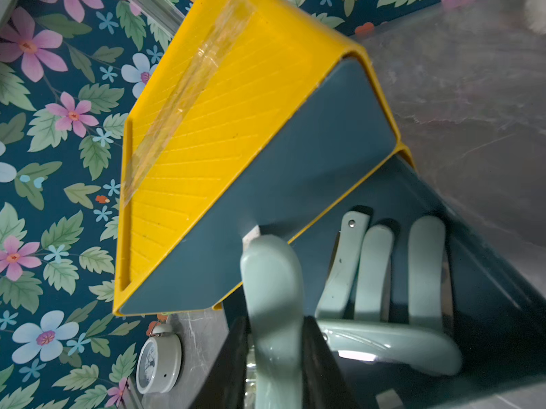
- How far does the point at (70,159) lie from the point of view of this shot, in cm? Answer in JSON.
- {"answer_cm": 41.4}
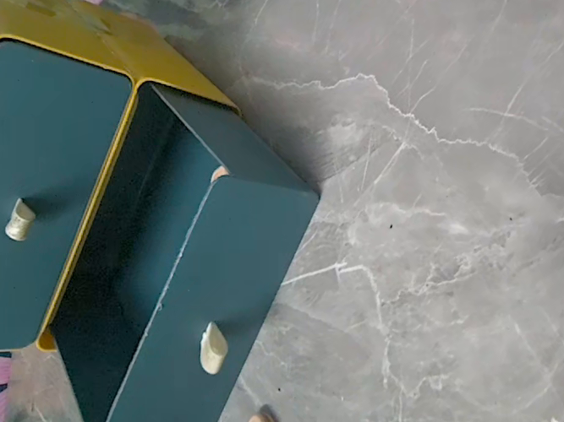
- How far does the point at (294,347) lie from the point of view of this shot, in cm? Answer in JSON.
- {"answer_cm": 35.5}
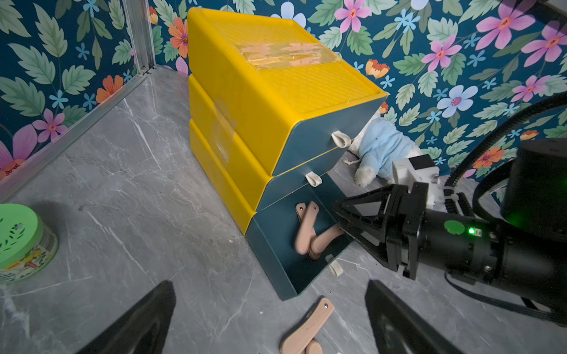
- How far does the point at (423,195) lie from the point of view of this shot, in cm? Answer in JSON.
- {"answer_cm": 21.2}
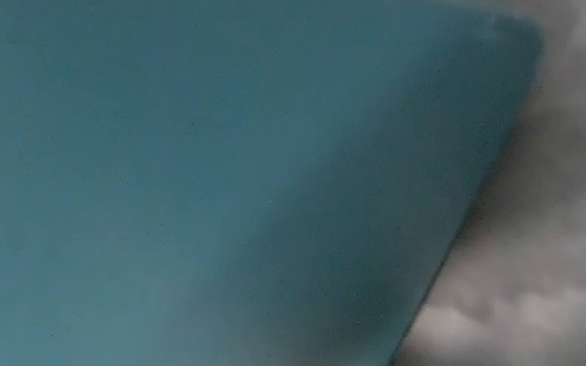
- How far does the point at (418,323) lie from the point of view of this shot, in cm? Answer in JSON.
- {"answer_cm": 9.5}
